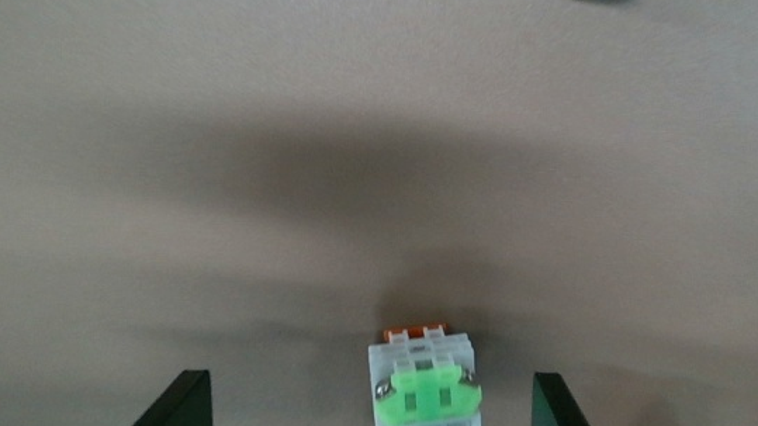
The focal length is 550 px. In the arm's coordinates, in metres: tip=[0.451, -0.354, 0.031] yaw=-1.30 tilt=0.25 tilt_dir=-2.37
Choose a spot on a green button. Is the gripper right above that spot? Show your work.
Green button: at (431, 402)
Spot straight below the gripper: (366, 316)
Gap right in the picture ≈ 0.020 m
Gap up in the picture ≈ -0.021 m
Picture right, in the arm's axes = (cos(yaw), sin(yaw)) = (cos(-1.30), sin(-1.30)) = (0.267, -0.964)
Picture up, in the arm's axes = (-sin(yaw), cos(yaw)) = (0.964, 0.267)
Move = gap right × picture right + gap up × picture up = 0.020 × (0.267, -0.964) + (-0.021) × (0.964, 0.267) = (-0.015, -0.025) m
Target = tip + move = (0.451, -0.354) + (-0.015, -0.025) = (0.436, -0.379) m
Distance to move = √((-0.015)² + (-0.025)²) = 0.029 m
Lined up (within 0.02 m)? 0.029 ≥ 0.02, so no
